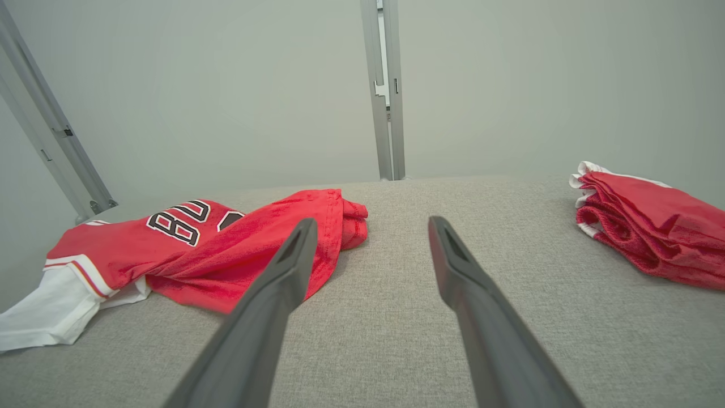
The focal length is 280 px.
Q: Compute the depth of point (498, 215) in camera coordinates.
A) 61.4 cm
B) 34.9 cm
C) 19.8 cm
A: B
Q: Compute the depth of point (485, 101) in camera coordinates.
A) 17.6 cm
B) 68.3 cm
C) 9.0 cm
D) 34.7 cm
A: B
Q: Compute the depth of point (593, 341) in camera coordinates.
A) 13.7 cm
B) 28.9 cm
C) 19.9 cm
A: C
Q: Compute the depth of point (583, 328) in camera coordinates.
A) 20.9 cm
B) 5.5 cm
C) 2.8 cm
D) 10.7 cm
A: A
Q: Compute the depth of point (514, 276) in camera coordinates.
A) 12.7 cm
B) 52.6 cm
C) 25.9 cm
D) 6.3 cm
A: C
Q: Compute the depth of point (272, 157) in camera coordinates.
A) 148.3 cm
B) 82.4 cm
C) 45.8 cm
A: B
